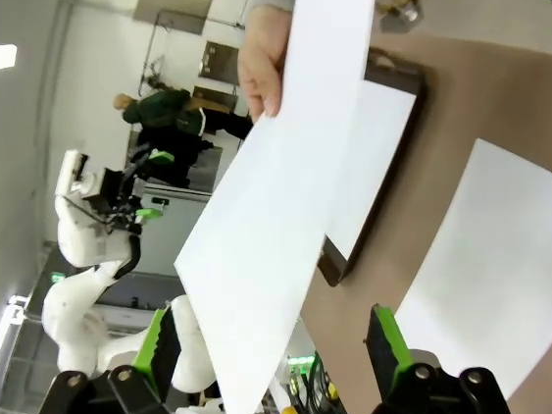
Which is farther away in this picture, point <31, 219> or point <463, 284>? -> point <31, 219>
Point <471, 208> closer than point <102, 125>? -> yes
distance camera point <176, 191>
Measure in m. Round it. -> 4.6
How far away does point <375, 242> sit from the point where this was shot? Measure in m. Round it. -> 0.6
